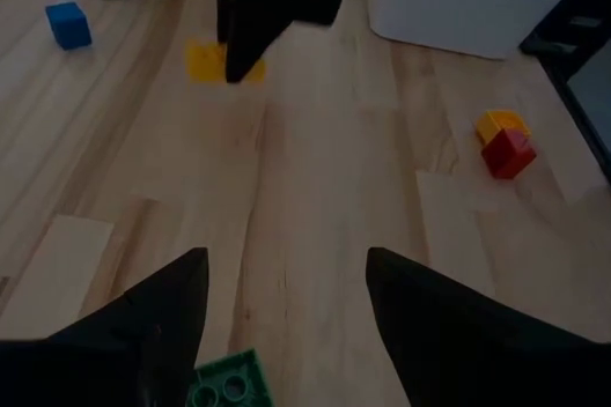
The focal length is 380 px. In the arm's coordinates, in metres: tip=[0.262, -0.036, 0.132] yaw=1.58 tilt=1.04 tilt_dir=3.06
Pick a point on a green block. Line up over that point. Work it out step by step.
Green block: pixel (229, 384)
Where the gripper would land: (246, 374)
Gap right in the image ≈ -0.008 m
Gap up in the image ≈ -0.005 m
Image right, in the arm's axes = (cos(yaw), sin(yaw)) = (cos(1.58), sin(1.58)) = (-0.009, 1.000)
Image up, in the arm's axes = (-sin(yaw), cos(yaw)) = (-1.000, -0.009)
Move = gap right × image right + gap up × image up = -0.008 × (-0.009, 1.000) + (-0.005) × (-1.000, -0.009) = (0.005, -0.008) m
Target = tip + move = (0.262, -0.036) + (0.005, -0.008) = (0.267, -0.044) m
Length of the move = √(0.005² + (-0.008)²) = 0.009 m
Lined up already (within 0.02 m)? 0.009 < 0.02, so yes
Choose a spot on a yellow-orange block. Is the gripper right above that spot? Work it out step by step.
Yellow-orange block: pixel (498, 119)
Where the gripper would land: (246, 374)
Gap right in the image ≈ 0.232 m
Gap up in the image ≈ 0.228 m
Image right, in the arm's axes = (cos(yaw), sin(yaw)) = (cos(1.58), sin(1.58)) = (-0.009, 1.000)
Image up, in the arm's axes = (-sin(yaw), cos(yaw)) = (-1.000, -0.009)
Move = gap right × image right + gap up × image up = 0.232 × (-0.009, 1.000) + 0.228 × (-1.000, -0.009) = (-0.230, 0.230) m
Target = tip + move = (0.262, -0.036) + (-0.230, 0.230) = (0.032, 0.194) m
Length of the move = √((-0.230)² + 0.230²) = 0.325 m
Lined up (within 0.02 m)? 0.325 ≥ 0.02, so no
